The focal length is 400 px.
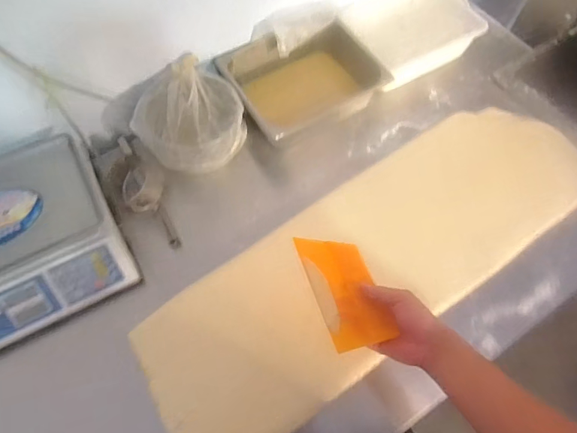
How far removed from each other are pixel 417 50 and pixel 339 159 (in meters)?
0.386

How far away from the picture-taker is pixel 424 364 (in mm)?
546

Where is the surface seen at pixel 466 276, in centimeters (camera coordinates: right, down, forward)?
(35.0, 11.8, 78.6)

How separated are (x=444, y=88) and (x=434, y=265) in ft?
1.684

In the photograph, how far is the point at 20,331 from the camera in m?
0.744

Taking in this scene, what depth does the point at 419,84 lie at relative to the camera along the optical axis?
104.0 cm

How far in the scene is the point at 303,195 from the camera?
35.70 inches

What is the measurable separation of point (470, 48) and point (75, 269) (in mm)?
1101

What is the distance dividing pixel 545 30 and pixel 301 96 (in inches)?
29.83

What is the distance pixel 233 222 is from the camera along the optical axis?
86.9 centimetres

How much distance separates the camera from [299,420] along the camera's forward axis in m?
0.683

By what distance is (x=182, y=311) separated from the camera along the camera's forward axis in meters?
0.716

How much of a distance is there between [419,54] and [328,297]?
0.767 meters

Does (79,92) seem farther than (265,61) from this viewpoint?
No

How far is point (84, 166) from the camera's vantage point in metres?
0.776

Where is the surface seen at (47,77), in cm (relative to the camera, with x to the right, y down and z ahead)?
(-44.1, -25.3, 72.1)

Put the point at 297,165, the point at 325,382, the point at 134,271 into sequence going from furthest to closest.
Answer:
the point at 297,165 > the point at 134,271 > the point at 325,382

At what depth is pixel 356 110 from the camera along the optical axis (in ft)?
3.173

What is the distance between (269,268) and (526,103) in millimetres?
799

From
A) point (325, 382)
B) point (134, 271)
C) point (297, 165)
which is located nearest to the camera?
point (325, 382)

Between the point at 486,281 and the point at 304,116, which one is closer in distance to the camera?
the point at 486,281

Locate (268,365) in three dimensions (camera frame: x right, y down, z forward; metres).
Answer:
(-0.037, 0.267, 0.715)
